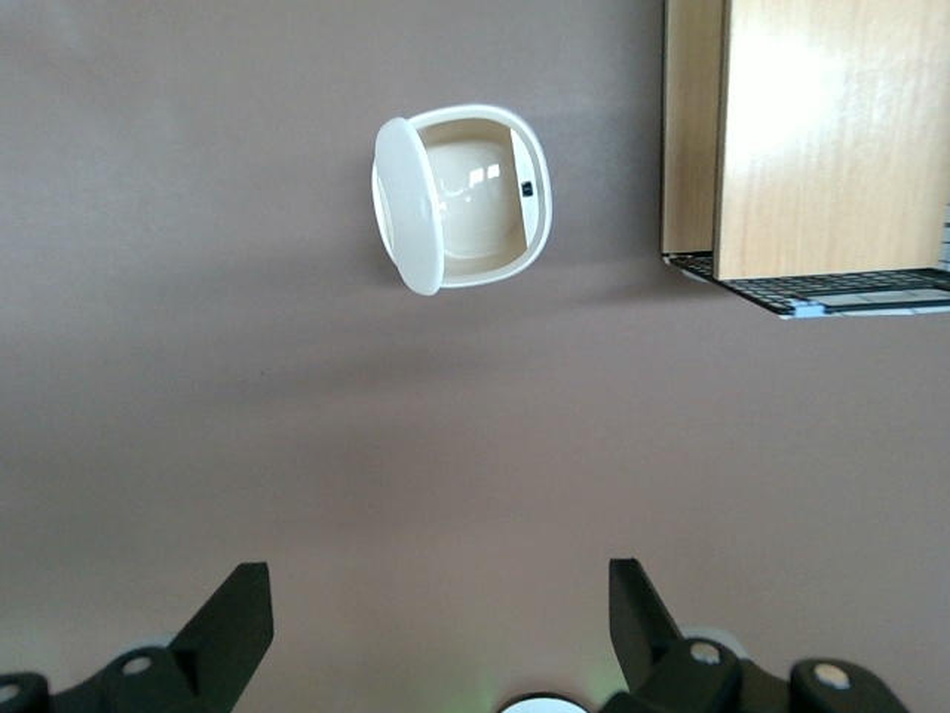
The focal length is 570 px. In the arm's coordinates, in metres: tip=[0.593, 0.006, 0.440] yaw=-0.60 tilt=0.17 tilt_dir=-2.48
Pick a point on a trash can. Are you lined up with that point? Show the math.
Trash can: at (478, 199)
Going straight down, the gripper lands at: (496, 284)
Offset right in the picture ≈ -0.015 m
Offset up in the picture ≈ 0.083 m
Picture right, in the arm's axes = (cos(yaw), sin(yaw)) = (cos(-0.60), sin(-0.60)) = (0.825, -0.565)
Picture up, in the arm's axes = (-sin(yaw), cos(yaw)) = (0.565, 0.825)
Move = offset right · picture right + offset up · picture up = -0.015 · (0.825, -0.565) + 0.083 · (0.565, 0.825) = (0.035, 0.077) m
New position = tip + move = (0.593, 0.006) + (0.035, 0.077) = (0.628, 0.083) m
Length of the move = √(0.035² + 0.077²) = 0.085 m
Lined up (within 0.02 m)? 0.085 ≥ 0.02, so no
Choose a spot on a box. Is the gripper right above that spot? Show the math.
Box: at (831, 134)
Going straight down, the gripper lands at: (496, 284)
Offset right in the picture ≈ 0.232 m
Offset up in the picture ≈ 0.125 m
Picture right, in the arm's axes = (cos(yaw), sin(yaw)) = (cos(-0.60), sin(-0.60)) = (0.825, -0.565)
Picture up, in the arm's axes = (-sin(yaw), cos(yaw)) = (0.565, 0.825)
Move = offset right · picture right + offset up · picture up = 0.232 · (0.825, -0.565) + 0.125 · (0.565, 0.825) = (0.262, -0.028) m
New position = tip + move = (0.593, 0.006) + (0.262, -0.028) = (0.855, -0.022) m
Length of the move = √(0.262² + (-0.028)²) = 0.263 m
Lined up (within 0.02 m)? 0.263 ≥ 0.02, so no
